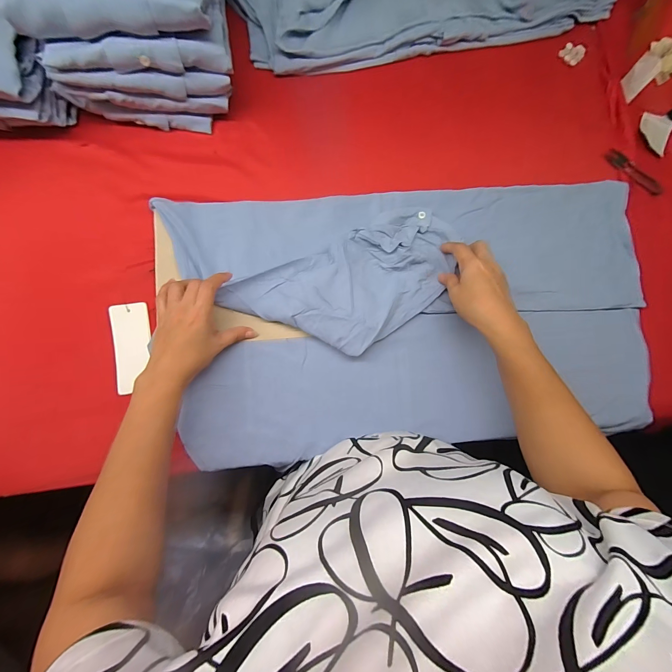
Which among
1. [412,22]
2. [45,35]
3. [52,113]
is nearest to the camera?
[45,35]

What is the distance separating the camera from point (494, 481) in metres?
0.22

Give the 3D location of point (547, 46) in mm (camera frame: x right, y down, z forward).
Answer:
(360, -493, 519)

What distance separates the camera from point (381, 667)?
5.57 inches

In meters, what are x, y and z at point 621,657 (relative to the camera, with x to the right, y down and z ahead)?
(0.126, 0.141, 0.134)

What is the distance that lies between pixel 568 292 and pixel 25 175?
794mm

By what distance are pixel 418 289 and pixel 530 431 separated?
8.47 inches

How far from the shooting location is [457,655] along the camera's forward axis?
0.496ft

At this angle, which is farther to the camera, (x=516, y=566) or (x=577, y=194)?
(x=577, y=194)

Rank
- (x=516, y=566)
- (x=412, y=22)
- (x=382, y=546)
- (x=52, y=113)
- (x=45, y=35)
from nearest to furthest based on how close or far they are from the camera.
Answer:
(x=516, y=566)
(x=382, y=546)
(x=45, y=35)
(x=52, y=113)
(x=412, y=22)

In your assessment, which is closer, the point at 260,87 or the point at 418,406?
the point at 418,406

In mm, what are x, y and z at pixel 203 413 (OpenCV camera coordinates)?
(-172, 101, 396)

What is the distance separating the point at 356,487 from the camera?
245 millimetres

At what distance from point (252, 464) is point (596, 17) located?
908mm

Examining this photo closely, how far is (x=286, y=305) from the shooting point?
40.4cm

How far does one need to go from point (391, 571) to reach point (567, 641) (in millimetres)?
86

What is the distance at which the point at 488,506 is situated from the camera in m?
0.20

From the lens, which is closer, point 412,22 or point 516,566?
point 516,566

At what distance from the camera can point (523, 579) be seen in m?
0.17

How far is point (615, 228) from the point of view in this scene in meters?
0.46

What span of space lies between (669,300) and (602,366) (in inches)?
6.92

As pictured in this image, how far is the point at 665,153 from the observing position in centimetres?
49.2

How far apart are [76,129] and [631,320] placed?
2.819ft
